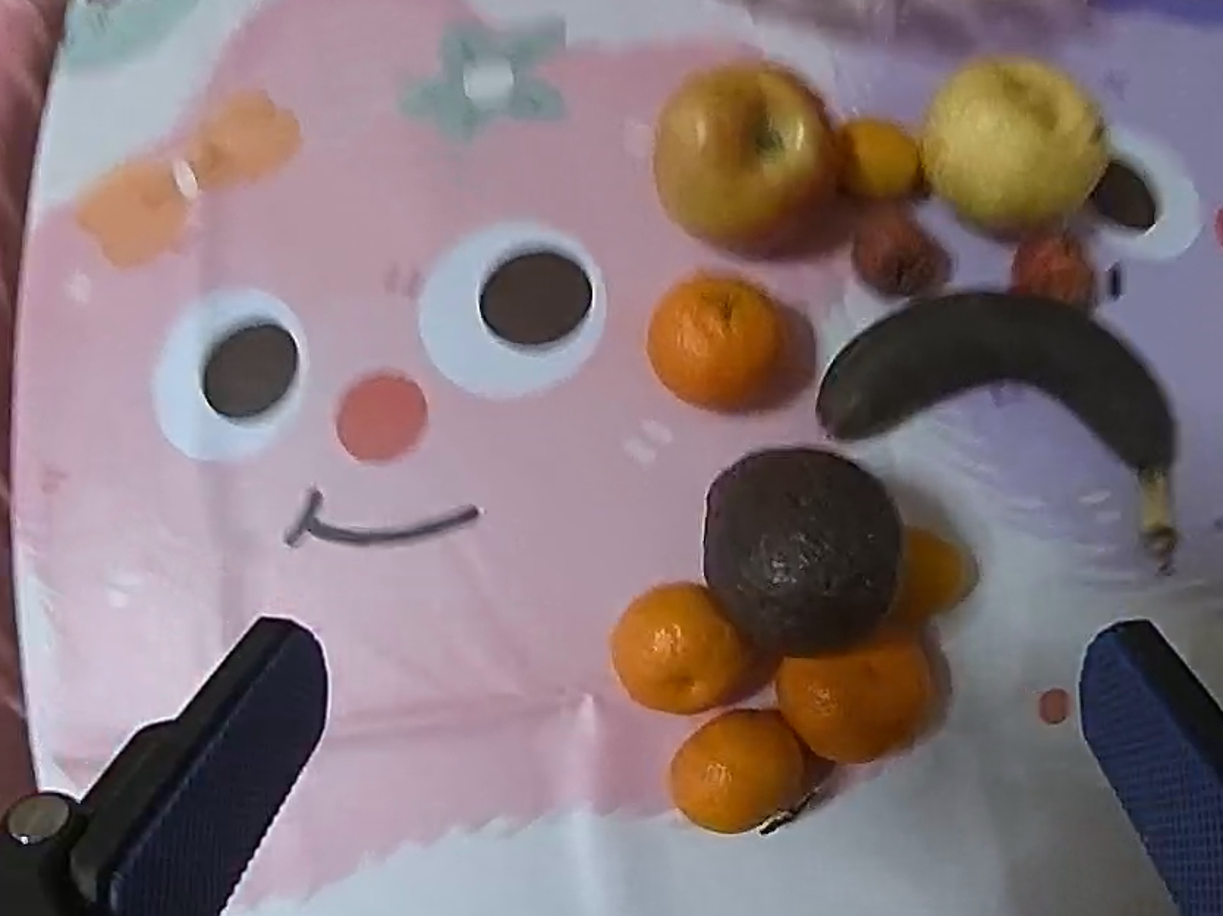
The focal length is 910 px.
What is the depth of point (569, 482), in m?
0.296
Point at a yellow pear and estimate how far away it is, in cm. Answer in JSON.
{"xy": [1015, 144], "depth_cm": 28.6}
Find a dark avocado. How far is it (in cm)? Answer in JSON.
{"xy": [805, 550], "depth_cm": 22.9}
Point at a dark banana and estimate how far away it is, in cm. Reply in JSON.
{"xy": [1006, 336], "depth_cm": 29.6}
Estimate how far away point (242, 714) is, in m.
0.088
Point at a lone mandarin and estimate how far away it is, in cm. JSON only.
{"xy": [717, 342], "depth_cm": 27.8}
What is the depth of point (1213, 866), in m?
0.072
